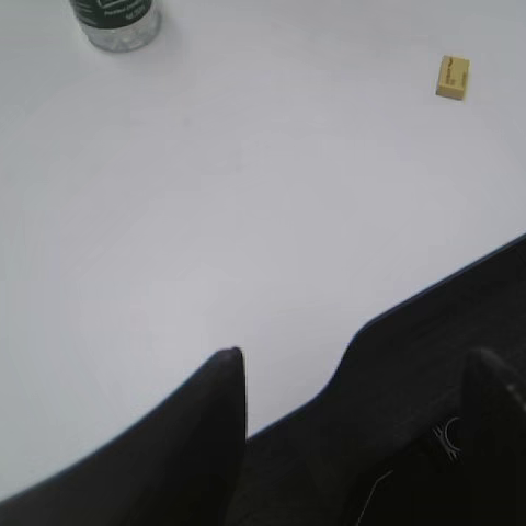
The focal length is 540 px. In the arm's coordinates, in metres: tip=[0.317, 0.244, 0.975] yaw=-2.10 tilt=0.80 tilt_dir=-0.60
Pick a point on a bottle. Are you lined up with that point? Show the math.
Bottle: at (119, 26)
Spot straight below the gripper: (305, 479)
Error right in the picture ≈ -0.154 m
Error up in the picture ≈ 0.287 m
Picture right, in the arm's axes = (cos(yaw), sin(yaw)) = (cos(-2.10), sin(-2.10)) = (-0.505, -0.863)
Picture up, in the arm's axes = (-sin(yaw), cos(yaw)) = (0.863, -0.505)
Move = error right × picture right + error up × picture up = -0.154 × (-0.505, -0.863) + 0.287 × (0.863, -0.505) = (0.325, -0.012) m
Goal = tip + move = (0.317, 0.244) + (0.325, -0.012) = (0.642, 0.232) m
Distance to move = √(0.325² + (-0.012)²) = 0.325 m
Lined up (within 0.02 m)? 0.325 ≥ 0.02, so no
